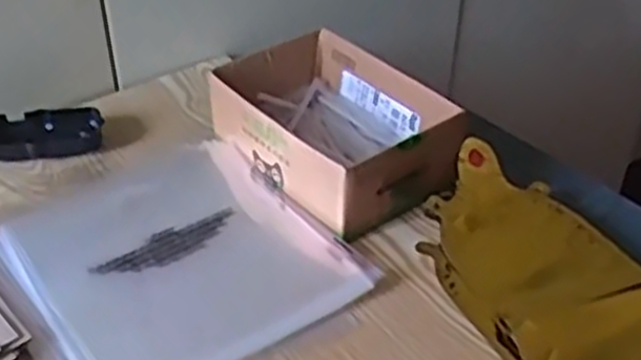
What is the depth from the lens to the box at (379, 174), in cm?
67.0
